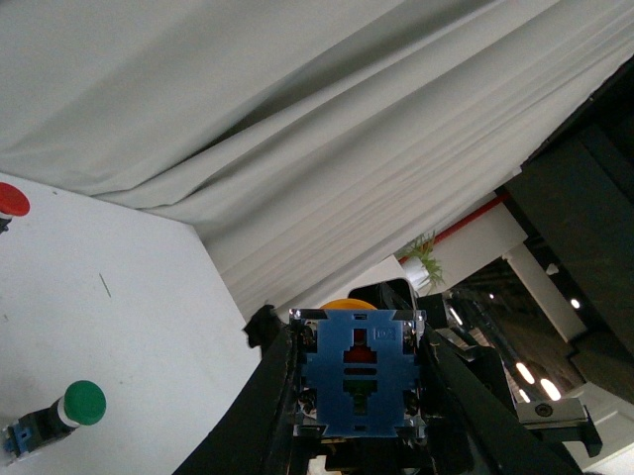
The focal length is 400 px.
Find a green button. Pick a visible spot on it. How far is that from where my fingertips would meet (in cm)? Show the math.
Where the fingertips would meet: pixel (352, 326), depth ≈ 10.2 cm
Green button: pixel (84, 400), depth ≈ 32.7 cm
Forward = object depth - fingertip depth = 32.7 - 10.2 = 22.5 cm
Right of the fingertips ≈ -20.3 cm
Down from the fingertips ≈ 11.0 cm
Straight-line distance = √(forward² + right² + down²) = √(22.5² + (-20.3)² + 11.0²) = 32.2 cm
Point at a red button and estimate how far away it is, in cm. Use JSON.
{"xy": [14, 203], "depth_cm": 37.9}
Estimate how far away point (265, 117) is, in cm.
65.1
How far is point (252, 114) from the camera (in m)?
0.636
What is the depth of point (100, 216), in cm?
63.1
